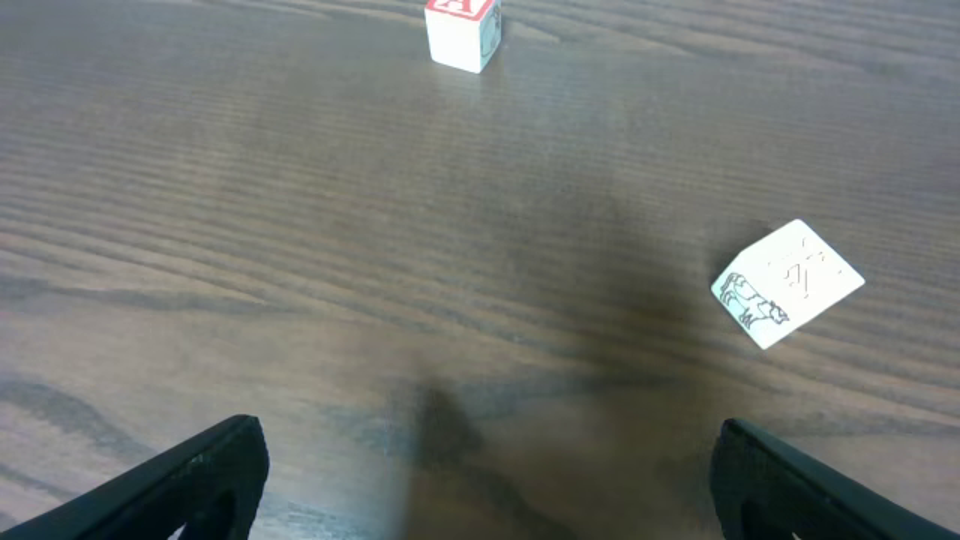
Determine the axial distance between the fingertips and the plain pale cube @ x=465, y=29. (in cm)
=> 19.6
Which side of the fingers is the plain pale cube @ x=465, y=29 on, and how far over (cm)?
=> left 0.8
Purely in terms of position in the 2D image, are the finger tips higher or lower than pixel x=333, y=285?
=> lower
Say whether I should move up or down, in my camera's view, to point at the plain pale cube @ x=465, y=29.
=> up
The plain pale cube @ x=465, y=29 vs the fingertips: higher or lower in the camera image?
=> higher
